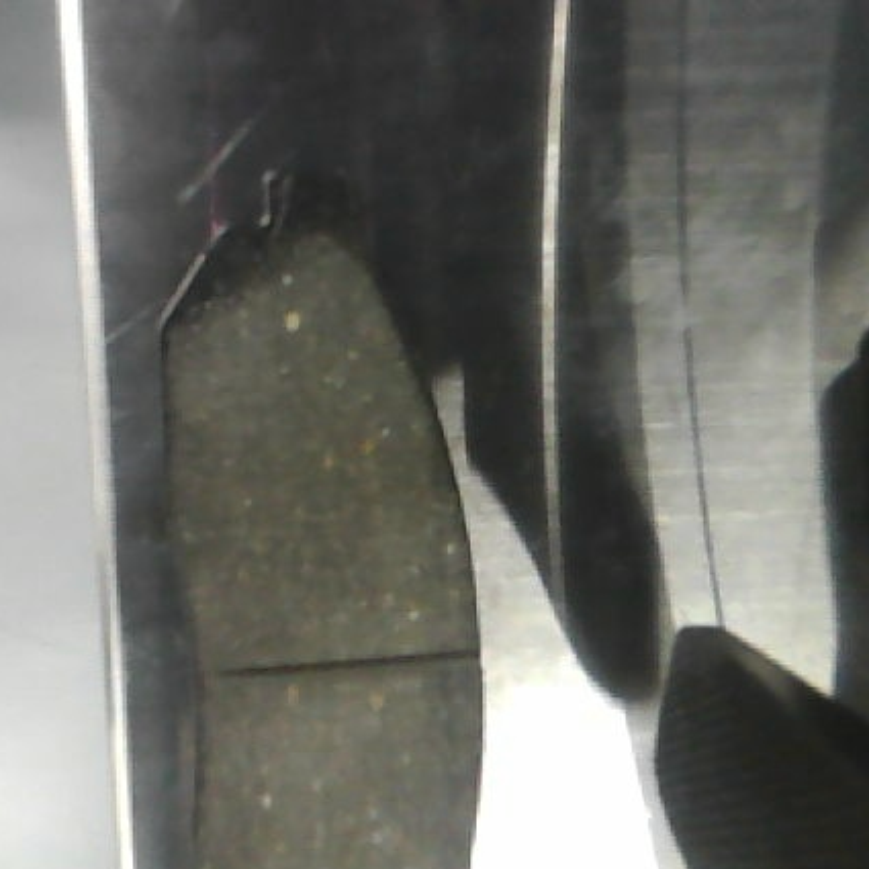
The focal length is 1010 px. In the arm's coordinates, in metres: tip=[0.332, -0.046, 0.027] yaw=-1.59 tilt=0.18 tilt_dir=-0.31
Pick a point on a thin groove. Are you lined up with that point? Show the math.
Thin groove: at (692, 409)
Spot straight below the gripper: (324, 696)
Error right in the picture ~ 0.046 m
Error up in the picture ~ 0.033 m
Picture right, in the arm's axes = (cos(yaw), sin(yaw)) = (cos(-1.59), sin(-1.59)) = (-0.019, -1.000)
Picture up, in the arm's axes = (-sin(yaw), cos(yaw)) = (1.000, -0.019)
Move = error right * picture right + error up * picture up = 0.046 * (-0.019, -1.000) + 0.033 * (1.000, -0.019) = (0.032, -0.047) m
Target = tip + move = (0.332, -0.046) + (0.032, -0.047) = (0.364, -0.093) m
Distance to move = sqrt(0.032**2 + (-0.047)**2) = 0.057 m
Lined up (within 0.02 m)? 0.057 >= 0.02, so no
